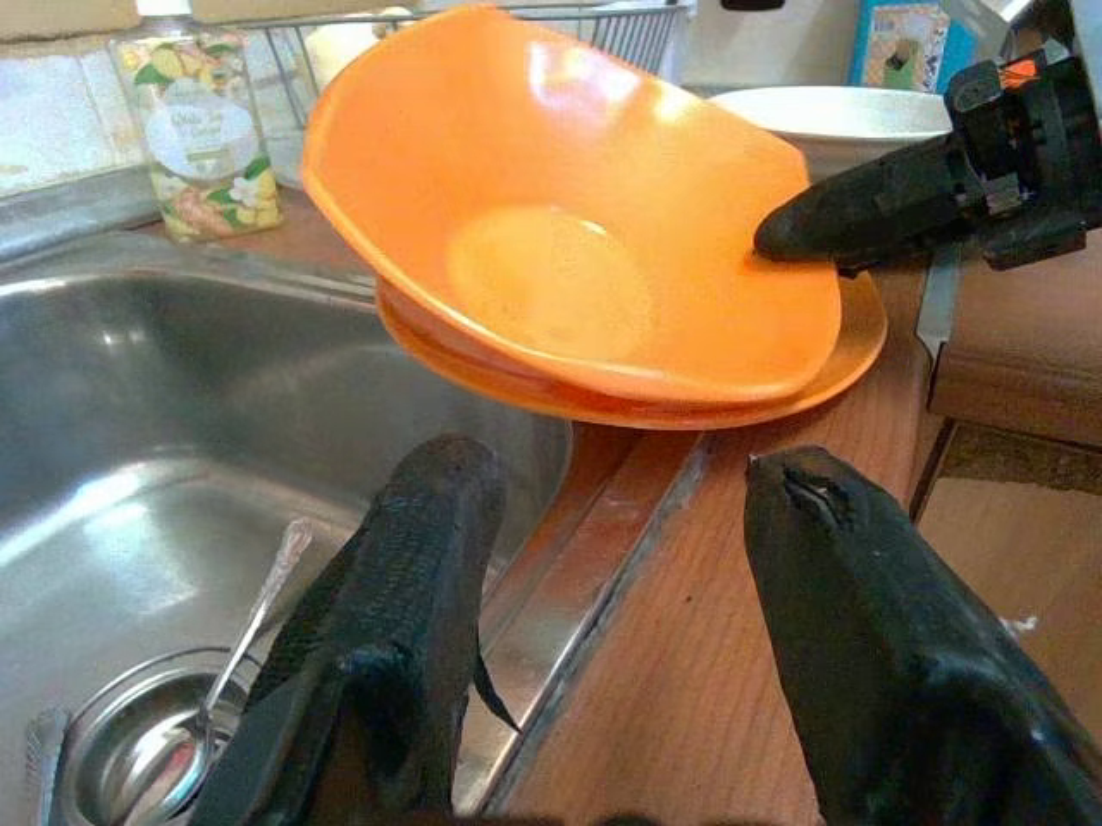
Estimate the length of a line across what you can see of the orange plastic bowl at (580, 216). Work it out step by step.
Physical span: about 18.2 cm
Endpoints: (323, 97), (835, 335)
Span in pixels = sqrt((835 - 323)^2 + (335 - 97)^2) = 565 px
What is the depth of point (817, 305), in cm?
24.4
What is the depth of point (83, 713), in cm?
34.9
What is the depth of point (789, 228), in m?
0.256
